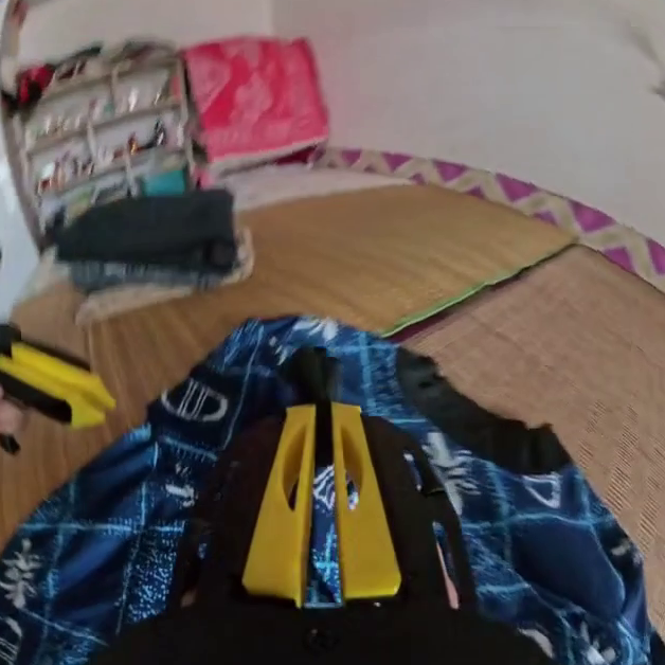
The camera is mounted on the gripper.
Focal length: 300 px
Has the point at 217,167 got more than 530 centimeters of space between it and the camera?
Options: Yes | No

No

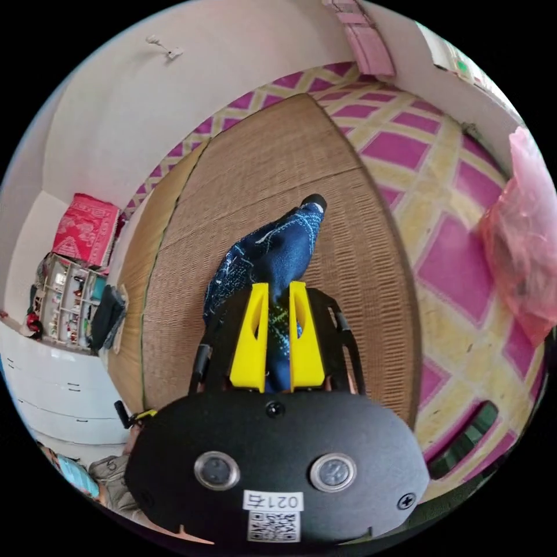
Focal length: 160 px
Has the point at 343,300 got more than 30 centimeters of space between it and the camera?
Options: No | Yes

Yes

